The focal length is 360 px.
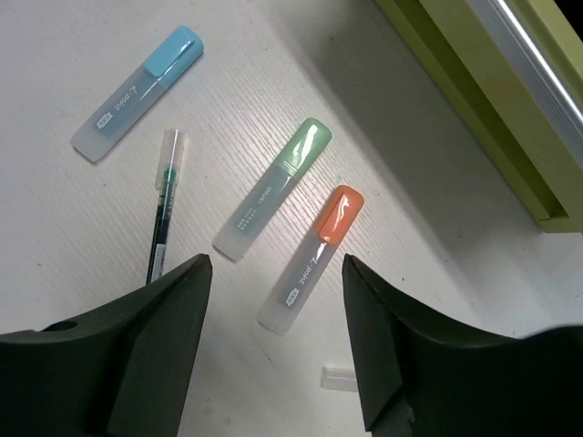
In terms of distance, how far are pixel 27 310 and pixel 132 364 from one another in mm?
221

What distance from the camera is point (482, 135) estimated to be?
0.924ft

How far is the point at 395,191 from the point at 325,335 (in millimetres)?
123

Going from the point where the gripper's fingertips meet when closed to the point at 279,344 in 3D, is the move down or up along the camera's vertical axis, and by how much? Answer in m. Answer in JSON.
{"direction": "down", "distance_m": 0.072}

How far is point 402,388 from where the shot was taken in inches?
3.00

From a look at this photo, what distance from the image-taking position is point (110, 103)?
24.5 centimetres

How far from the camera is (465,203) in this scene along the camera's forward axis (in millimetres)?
288

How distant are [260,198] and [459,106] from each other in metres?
0.18

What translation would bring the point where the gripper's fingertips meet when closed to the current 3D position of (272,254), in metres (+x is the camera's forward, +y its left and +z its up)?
(0.116, 0.008, -0.006)

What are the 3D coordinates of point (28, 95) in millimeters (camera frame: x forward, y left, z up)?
(251, 187, 92)

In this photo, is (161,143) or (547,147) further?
(161,143)

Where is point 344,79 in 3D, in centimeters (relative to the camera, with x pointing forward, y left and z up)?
(28.1, -4.2, 11.4)

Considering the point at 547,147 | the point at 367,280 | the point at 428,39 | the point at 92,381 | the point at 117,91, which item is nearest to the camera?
the point at 92,381

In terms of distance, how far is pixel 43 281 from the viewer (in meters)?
0.24

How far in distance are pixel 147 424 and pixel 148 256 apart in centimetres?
18.2

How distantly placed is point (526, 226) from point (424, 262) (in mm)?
95

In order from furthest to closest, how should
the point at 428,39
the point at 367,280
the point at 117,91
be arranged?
the point at 428,39, the point at 117,91, the point at 367,280

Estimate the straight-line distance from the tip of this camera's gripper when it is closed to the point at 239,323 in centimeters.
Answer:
12.7

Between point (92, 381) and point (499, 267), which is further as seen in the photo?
point (499, 267)

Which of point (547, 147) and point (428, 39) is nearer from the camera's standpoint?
point (547, 147)

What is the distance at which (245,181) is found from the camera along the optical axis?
26.6 cm

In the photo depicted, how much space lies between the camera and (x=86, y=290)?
24.7cm

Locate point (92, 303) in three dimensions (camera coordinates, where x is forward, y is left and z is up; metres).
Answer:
(0.248, 0.139, -0.056)

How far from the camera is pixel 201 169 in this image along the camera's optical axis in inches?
10.34

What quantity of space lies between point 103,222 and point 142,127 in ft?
0.24

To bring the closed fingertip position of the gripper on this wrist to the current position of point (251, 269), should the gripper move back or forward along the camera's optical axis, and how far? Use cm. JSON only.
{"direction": "forward", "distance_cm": 11.3}

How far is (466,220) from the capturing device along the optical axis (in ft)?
0.94
